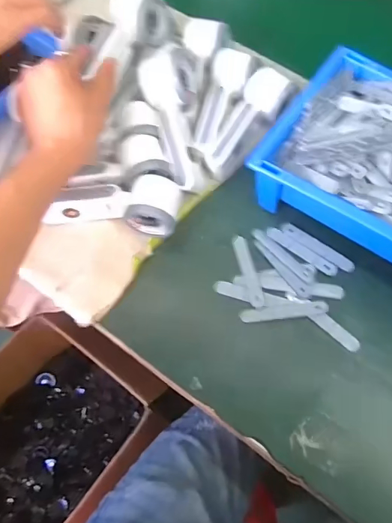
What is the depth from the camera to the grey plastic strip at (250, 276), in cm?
49.7
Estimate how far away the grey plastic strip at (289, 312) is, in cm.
48.1
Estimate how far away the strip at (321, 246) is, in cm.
51.8
